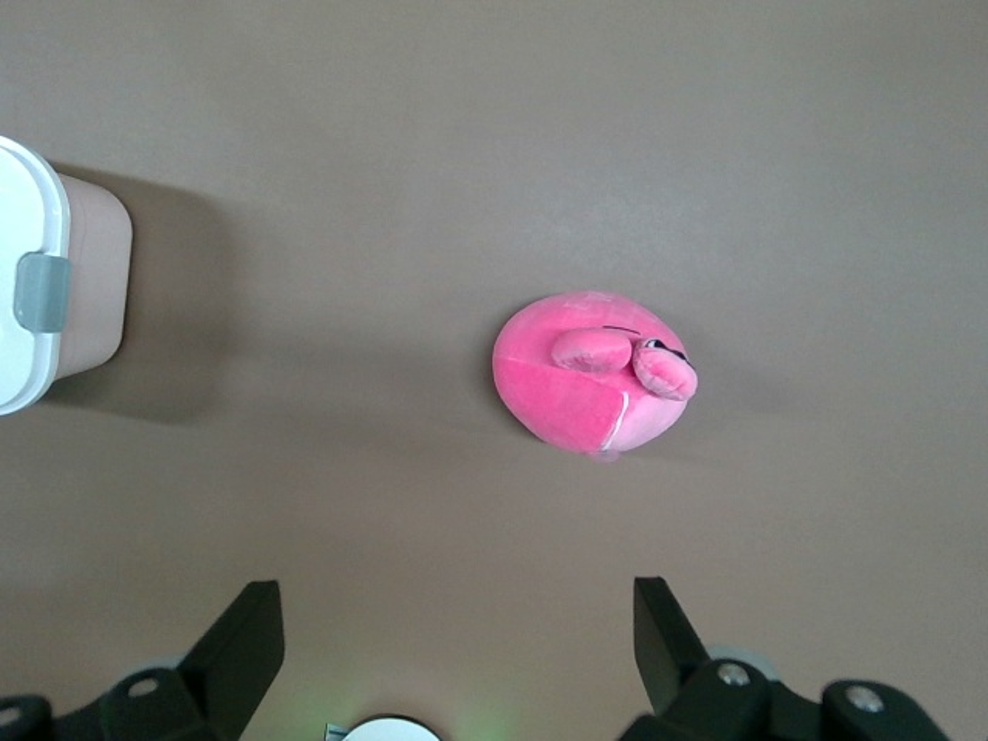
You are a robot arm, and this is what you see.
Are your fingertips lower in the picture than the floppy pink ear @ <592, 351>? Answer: yes
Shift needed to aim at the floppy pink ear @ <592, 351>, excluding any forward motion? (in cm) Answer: right 8; up 4
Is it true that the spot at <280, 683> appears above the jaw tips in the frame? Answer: no
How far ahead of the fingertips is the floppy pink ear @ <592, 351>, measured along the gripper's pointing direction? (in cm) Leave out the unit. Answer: 29
